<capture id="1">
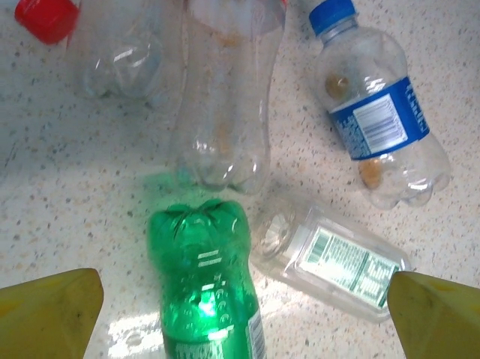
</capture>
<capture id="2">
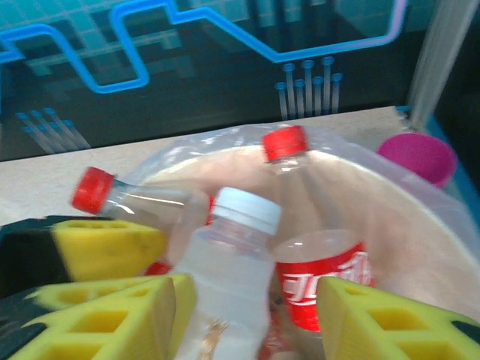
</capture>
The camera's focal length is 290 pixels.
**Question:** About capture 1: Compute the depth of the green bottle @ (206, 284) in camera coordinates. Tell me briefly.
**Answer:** About 15.6 centimetres from the camera.

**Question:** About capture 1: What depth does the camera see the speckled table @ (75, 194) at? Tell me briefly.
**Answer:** Estimated at 18.6 centimetres.

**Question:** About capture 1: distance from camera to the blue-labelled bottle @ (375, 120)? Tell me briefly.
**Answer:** Somewhere near 19.4 centimetres.

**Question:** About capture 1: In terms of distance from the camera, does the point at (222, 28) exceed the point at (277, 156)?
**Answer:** no

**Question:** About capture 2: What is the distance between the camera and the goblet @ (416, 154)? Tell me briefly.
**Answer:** Roughly 36.2 centimetres.

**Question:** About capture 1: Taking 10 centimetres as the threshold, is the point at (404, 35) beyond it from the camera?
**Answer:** yes

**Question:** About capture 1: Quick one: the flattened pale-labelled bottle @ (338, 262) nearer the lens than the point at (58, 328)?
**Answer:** no

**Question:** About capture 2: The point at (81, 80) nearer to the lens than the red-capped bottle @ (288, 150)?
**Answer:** no

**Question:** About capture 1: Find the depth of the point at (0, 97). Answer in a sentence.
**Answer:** The depth is 17.4 centimetres.

